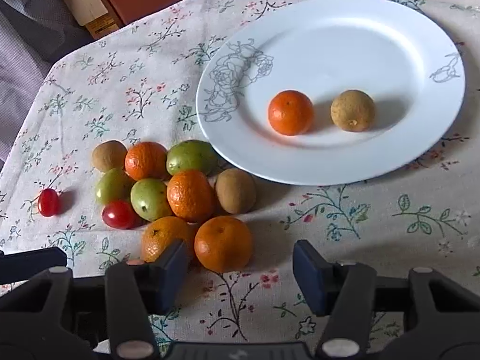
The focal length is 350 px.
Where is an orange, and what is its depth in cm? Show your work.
Location: (224, 238)
Endpoints: (194, 244), (252, 244)
Size in the image = 252 - 194 = 58 px
Physical size ≈ 3.2 cm
Depth = focal length × physical size / size in the image = 350 × 3.2 / 58 = 19.3 cm
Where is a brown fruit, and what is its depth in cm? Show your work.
Location: (235, 191)
Endpoints: (232, 168), (239, 213)
Size in the image = √((239 - 232)² + (213 - 168)²) = 46 px
Physical size ≈ 2.7 cm
Depth = focal length × physical size / size in the image = 350 × 2.7 / 46 = 20.5 cm
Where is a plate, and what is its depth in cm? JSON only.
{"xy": [324, 47], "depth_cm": 27.3}
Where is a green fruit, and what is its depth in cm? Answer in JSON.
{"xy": [149, 202], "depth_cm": 22.2}
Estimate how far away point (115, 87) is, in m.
0.360
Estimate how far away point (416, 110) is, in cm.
20.4
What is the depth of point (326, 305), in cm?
9.2
